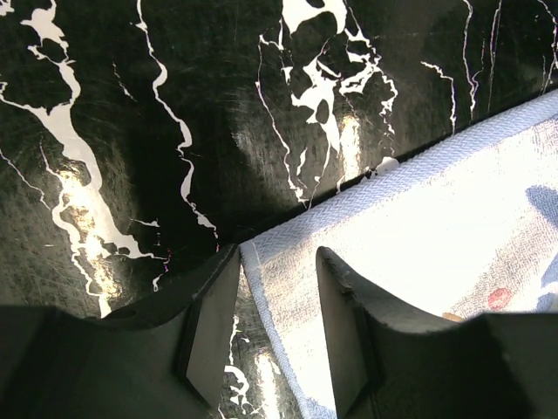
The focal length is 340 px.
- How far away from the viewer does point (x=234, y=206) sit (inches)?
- In camera coordinates, point (x=234, y=206) has a depth of 5.8in.
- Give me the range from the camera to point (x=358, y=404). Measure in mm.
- From the viewpoint of this photo, point (x=358, y=404) is 77mm away.
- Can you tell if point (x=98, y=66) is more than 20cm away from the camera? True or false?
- False.
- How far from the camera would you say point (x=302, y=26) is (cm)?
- The distance from the camera to point (x=302, y=26) is 13.3cm.
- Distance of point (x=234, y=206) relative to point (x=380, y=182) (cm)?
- Point (x=234, y=206) lies at a distance from point (x=380, y=182) of about 7.2cm.
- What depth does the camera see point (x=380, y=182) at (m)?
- Seen from the camera, point (x=380, y=182) lies at a depth of 0.165m.
